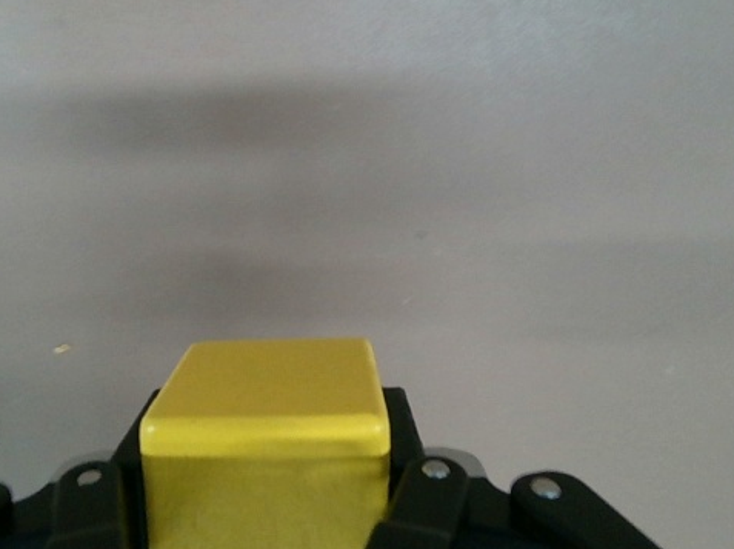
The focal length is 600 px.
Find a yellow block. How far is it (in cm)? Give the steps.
Position in the image: (263, 434)
Edges: (142, 452), (388, 452)
Span in the image = 388 − 142 = 246 px
Physical span ≈ 5.0 cm
Distance = focal length × physical span / span in the image = 600 × 5.0 / 246 = 12.2 cm
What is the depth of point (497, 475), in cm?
32.0
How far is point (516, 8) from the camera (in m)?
0.262
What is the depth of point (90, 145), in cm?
29.4
